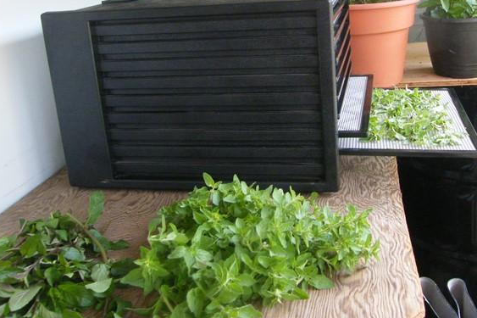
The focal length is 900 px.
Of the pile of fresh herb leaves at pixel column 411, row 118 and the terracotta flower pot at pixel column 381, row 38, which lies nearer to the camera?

pile of fresh herb leaves

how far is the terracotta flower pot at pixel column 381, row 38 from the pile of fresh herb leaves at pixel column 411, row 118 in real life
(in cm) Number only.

35

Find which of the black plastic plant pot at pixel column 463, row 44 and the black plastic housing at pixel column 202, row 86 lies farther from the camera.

black plastic plant pot

